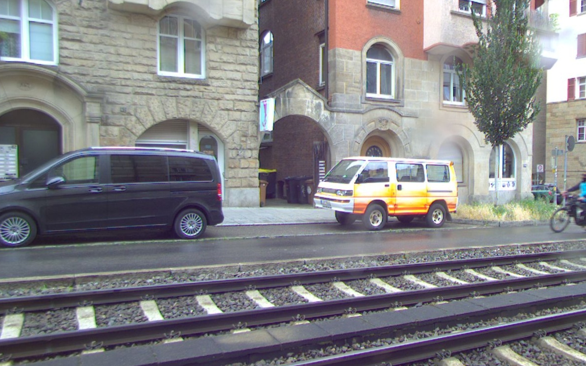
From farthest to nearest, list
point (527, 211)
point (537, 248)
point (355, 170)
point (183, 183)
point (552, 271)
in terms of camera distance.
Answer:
point (527, 211), point (355, 170), point (183, 183), point (537, 248), point (552, 271)

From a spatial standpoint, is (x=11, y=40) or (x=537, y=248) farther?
(x=11, y=40)

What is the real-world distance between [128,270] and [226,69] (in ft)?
25.6

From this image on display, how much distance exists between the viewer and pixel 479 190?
2103 cm

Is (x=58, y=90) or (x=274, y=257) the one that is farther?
(x=58, y=90)

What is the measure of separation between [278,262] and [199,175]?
13.6ft

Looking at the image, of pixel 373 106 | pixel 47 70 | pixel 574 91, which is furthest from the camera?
pixel 574 91

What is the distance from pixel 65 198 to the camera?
9944 millimetres

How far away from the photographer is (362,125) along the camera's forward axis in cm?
1825

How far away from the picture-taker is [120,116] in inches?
582

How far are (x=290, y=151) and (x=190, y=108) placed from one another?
650 centimetres

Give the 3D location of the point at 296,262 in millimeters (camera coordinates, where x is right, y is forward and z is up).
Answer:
(63, 7844, -1227)

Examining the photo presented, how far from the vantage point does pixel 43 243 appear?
9790 mm

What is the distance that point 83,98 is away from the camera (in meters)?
14.2

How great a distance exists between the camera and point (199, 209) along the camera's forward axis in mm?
11087

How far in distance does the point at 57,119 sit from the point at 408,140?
12.2 meters

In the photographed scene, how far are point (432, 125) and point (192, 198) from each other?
12.2 m

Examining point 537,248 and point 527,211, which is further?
point 527,211

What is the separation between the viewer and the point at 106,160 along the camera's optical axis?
34.0 ft

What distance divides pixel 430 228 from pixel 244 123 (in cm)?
688

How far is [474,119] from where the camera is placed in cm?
1666

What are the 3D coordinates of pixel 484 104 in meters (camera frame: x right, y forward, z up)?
(6.87, 16.83, 2.72)

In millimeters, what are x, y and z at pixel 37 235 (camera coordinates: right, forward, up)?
(-5175, 10636, -1038)
